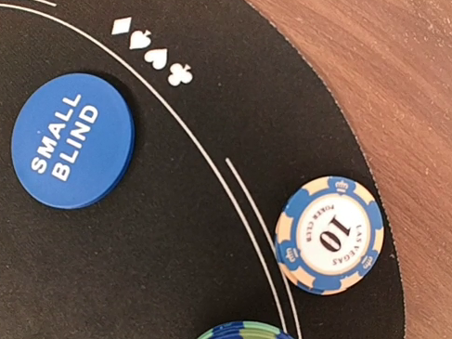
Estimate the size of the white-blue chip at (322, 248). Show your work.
Actual span ≈ 4.1 cm
Edge pixels: (303, 288), (356, 182)
Apparent span = √((356 - 303)² + (288 - 182)²) = 119 px
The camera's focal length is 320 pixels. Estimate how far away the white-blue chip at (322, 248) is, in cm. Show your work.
Depth = focal length · actual span / apparent span = 320 · 4.1 / 119 = 11.0 cm
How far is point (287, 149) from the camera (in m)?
0.109
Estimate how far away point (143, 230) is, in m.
0.104
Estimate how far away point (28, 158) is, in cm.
9.5
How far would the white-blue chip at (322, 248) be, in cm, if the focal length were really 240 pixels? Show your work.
Depth = focal length · actual span / apparent span = 240 · 4.1 / 119 = 8.3 cm
